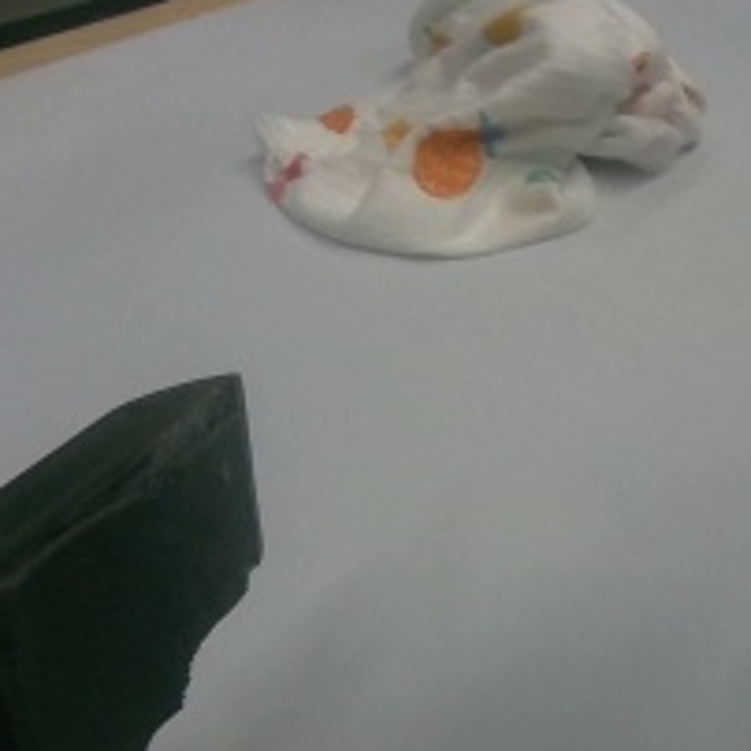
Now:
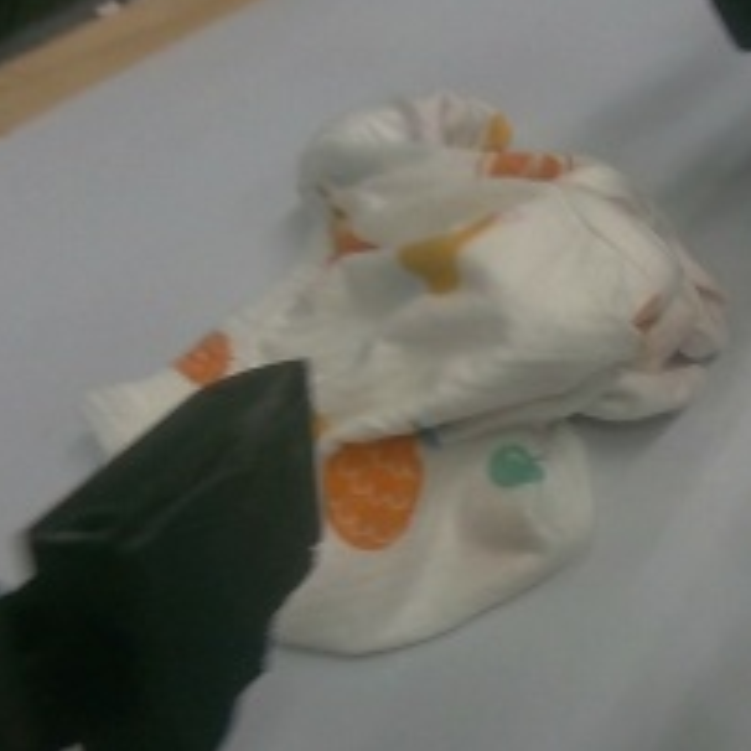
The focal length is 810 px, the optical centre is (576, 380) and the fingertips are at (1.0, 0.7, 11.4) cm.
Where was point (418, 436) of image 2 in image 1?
[482, 139]
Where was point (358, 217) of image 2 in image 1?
[451, 30]
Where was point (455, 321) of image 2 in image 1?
[514, 54]
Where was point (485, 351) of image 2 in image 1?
[532, 68]
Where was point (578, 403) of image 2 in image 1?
[588, 135]
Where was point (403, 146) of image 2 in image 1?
out of view
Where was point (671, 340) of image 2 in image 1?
[658, 107]
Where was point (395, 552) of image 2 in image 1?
[458, 203]
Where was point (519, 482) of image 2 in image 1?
[547, 181]
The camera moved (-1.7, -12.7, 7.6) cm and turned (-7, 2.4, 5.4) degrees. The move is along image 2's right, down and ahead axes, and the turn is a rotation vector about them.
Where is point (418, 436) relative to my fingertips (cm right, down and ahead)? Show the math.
In image 1: (482, 139)
Lens distortion: small
Corrected for the turn = (482, 139) rotated by (7, -2.4, -5.4) degrees = (414, 37)
Shift in y = 37 - 436 = -399 px
Pixels from centre = 37 - 380 = -343 px
Depth = (focal length * move down - pixels from centre * move ahead) / shift = (810 * (-12.7) - (-343) * 7.6) / (-399) = (-10287 - (-2606.8)) / (-399) = -7680.2 / (-399) = 19.2 cm
Right of the camera = (x - centre x) * depth / focal length = (418 - 576) * 19.2 / 810 = -3.7 cm
Down from the camera = (y - centre y) * depth / focal length = (436 - 380) * 19.2 / 810 = 1.3 cm
From the fingertips = (right, down, depth) - fingertips = (-3.7, 1.3, 19.2) - (1.0, 0.7, 11.4) = (-4.7, 0.6, 7.8) cm
Between the fingers? no
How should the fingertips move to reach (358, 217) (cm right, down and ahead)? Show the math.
In image 1: (451, 30)
Lens distortion: small
Corrected for the turn = (451, 30) rotated by (7, -2.4, -5.4) degrees = (367, -82)
Shift in y = -82 - 217 = -299 px
Pixels from centre = -82 - 380 = -462 px
Depth = (focal length * move down - pixels from centre * move ahead) / shift = (810 * (-12.7) - (-462) * 7.6) / (-299) = (-10287 - (-3511.2)) / (-299) = -6775.8 / (-299) = 22.7 cm
Right of the camera = (x - centre x) * depth / focal length = (358 - 576) * 22.7 / 810 = -6.1 cm
Down from the camera = (y - centre y) * depth / focal length = (217 - 380) * 22.7 / 810 = -4.6 cm
From the fingertips = (right, down, depth) - fingertips = (-6.1, -4.6, 22.7) - (1.0, 0.7, 11.4) = (-7.1, -5.3, 11.3) cm
Between the fingers? no
